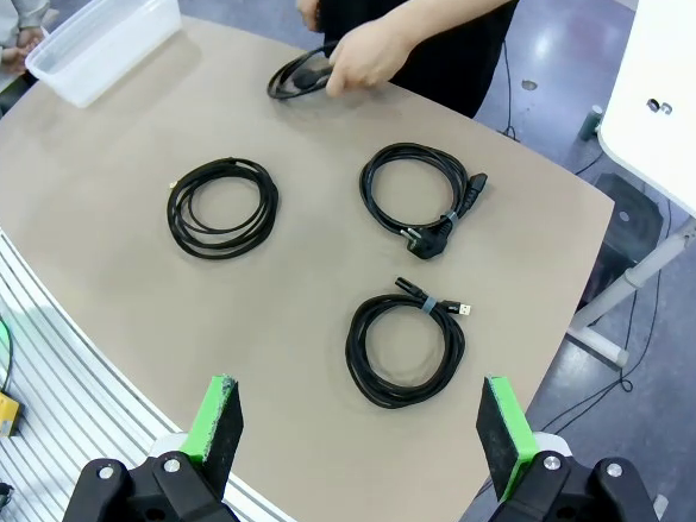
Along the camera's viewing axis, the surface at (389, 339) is 49.5 cm out.
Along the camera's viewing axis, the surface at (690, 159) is 60.5 cm out.
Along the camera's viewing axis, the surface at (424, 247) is 51.3 cm out.
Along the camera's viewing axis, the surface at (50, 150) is 67.7 cm out.
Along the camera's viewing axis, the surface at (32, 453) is 57.8 cm out.
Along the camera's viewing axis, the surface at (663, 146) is 61.7 cm out.
